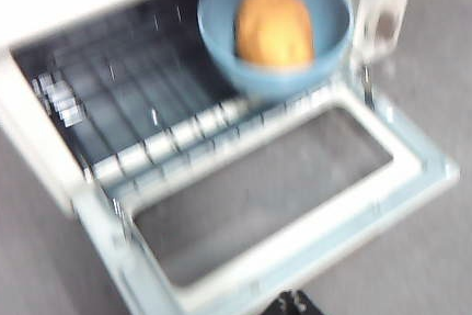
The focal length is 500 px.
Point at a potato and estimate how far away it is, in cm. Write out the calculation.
Position in the image: (274, 23)
Opposite edges: (236, 25), (311, 25)
Size in pixels = 311 - 236 = 75 px
Real size ≈ 6.3 cm
Distance from the camera = focal length * real size / size in pixels = 500 * 6.3 / 75 = 42.0 cm
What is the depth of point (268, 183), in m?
0.473
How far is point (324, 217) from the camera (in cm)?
44.8
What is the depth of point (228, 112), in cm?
44.6
